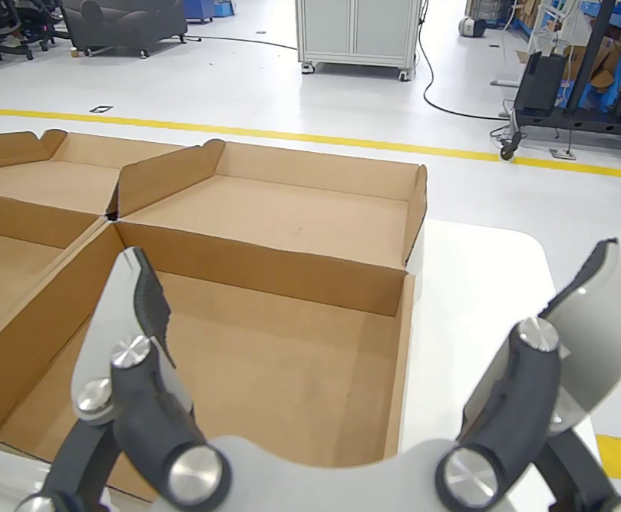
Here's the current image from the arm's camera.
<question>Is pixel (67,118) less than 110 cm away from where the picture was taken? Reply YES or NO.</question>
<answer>NO.</answer>
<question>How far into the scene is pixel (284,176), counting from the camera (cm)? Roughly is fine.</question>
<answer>56 cm.</answer>
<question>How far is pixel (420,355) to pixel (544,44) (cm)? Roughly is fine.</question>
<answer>191 cm.</answer>
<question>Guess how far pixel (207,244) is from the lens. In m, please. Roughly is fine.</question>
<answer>0.39 m.</answer>
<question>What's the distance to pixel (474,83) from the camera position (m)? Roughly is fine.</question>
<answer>2.45 m.</answer>
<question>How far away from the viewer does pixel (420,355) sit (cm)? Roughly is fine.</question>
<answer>35 cm.</answer>
